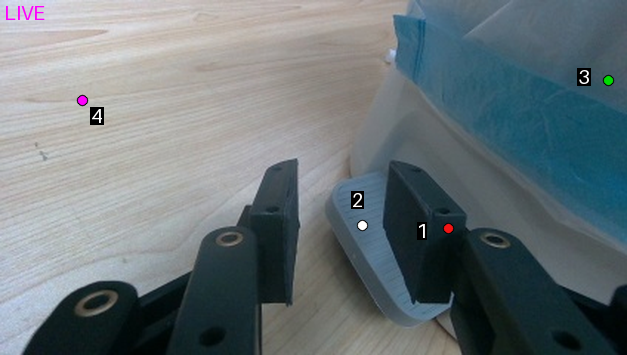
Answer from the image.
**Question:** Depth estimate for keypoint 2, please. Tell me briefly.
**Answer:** The depth at keypoint 2 is 13.6 centimetres.

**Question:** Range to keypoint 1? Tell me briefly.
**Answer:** Along the camera's viewing axis, keypoint 1 is 7.4 centimetres out.

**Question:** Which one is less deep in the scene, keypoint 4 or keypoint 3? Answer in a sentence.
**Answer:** Between keypoint 4 and keypoint 3, the one closer to the camera is keypoint 3.

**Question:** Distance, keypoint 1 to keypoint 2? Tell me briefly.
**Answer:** Straight-line distance, keypoint 1 to keypoint 2: 6.4 centimetres.

